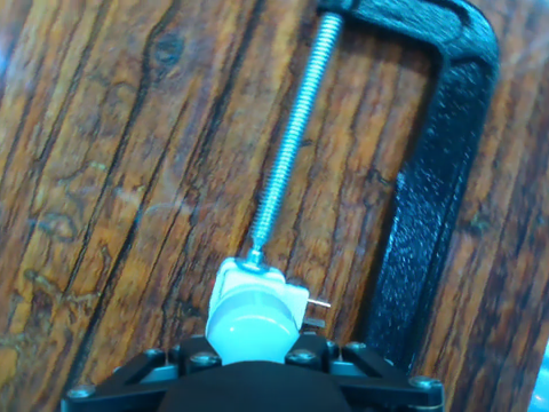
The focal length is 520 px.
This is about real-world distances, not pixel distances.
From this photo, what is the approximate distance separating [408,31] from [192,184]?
180mm

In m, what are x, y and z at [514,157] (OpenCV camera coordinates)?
(0.171, -0.035, 0.373)

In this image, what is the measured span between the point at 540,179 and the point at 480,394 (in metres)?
0.160

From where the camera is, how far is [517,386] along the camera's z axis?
1.244 feet

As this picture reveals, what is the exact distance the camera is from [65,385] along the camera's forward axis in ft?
1.168

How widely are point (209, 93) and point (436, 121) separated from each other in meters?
0.156

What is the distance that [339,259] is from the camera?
367mm

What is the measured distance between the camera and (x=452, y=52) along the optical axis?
354 millimetres

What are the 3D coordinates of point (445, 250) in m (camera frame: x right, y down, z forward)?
(0.118, 0.030, 0.360)

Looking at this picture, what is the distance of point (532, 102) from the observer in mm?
372

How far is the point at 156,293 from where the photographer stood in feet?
1.176

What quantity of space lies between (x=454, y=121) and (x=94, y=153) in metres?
0.247

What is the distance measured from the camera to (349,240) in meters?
0.367

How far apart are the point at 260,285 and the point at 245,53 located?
0.160 m

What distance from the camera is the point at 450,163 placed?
0.356m

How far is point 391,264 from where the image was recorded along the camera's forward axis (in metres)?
0.355

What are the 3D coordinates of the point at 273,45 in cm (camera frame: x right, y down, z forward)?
(0.0, -11.1, 35.8)

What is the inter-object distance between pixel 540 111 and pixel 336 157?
0.490 feet
